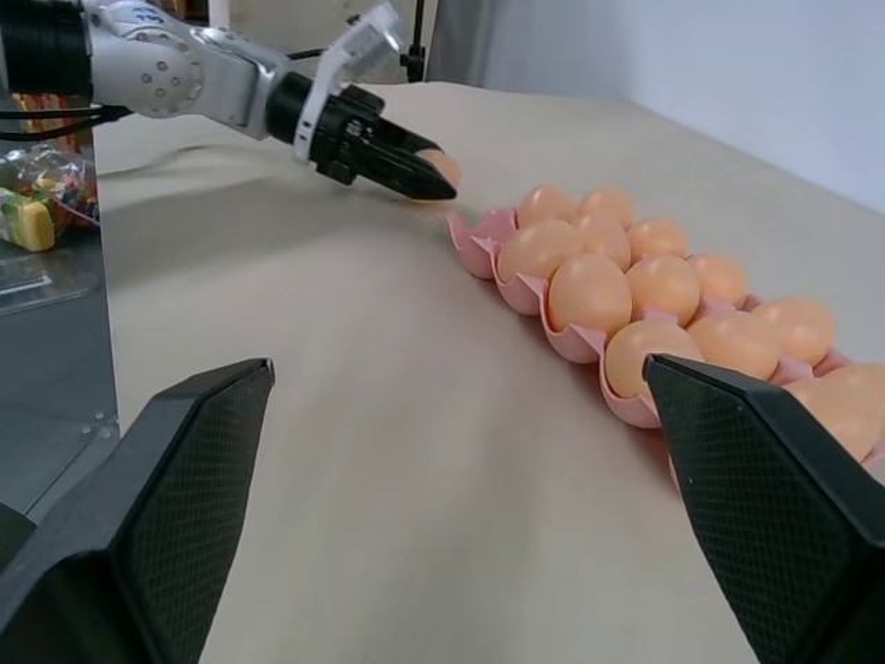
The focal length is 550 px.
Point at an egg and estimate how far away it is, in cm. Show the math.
Position in the image: (588, 296)
Edges: (549, 290), (631, 297)
Size in pixels = √((631 − 549)² + (297 − 290)²) = 82 px
Physical size ≈ 3.8 cm
Distance from the camera = focal length × physical size / size in pixels = 550 × 3.8 / 82 = 25.5 cm
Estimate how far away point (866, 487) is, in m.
0.06
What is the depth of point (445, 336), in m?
0.29
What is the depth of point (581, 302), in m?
0.26
